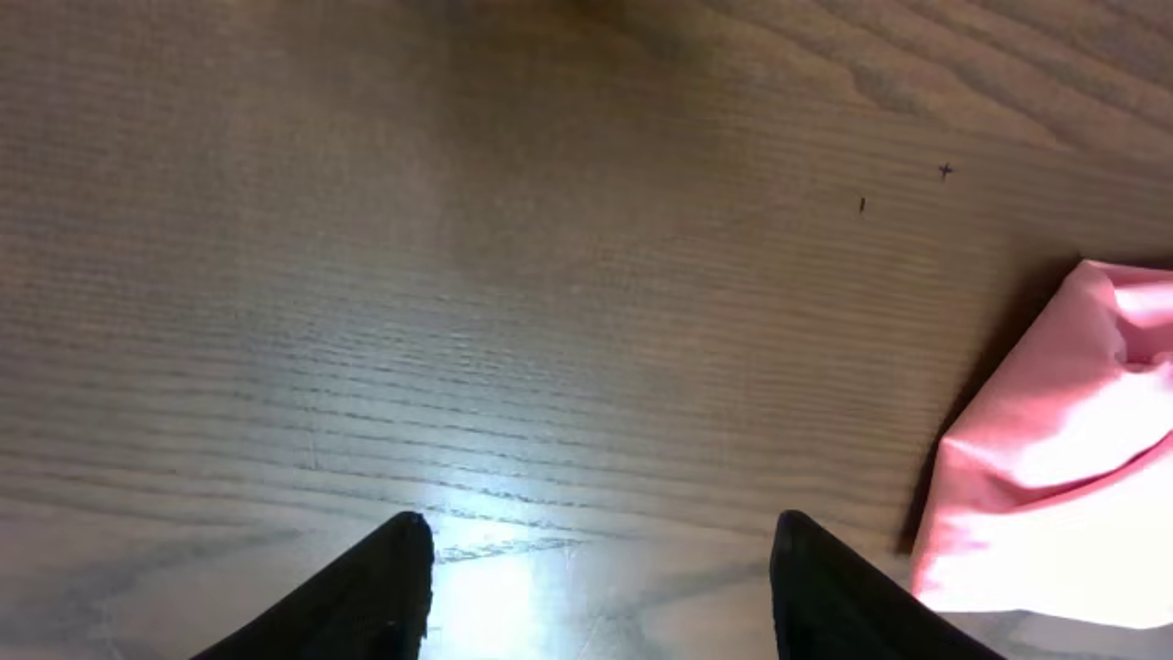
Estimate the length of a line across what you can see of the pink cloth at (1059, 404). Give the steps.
True size ≈ 15.0 cm
Opposite edges: (1041, 611), (1072, 272)
Size in the image = √((1072 - 1041)² + (611 - 272)²) = 340 px
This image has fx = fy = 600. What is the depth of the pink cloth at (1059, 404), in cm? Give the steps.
Depth = focal length × true size / size in the image = 600 × 15.0 / 340 = 26.5 cm
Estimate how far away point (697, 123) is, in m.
0.212
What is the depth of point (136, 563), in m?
0.203
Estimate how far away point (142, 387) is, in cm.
19.3
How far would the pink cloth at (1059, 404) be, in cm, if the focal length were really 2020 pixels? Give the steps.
Depth = focal length × true size / size in the image = 2020 × 15.0 / 340 = 89.1 cm
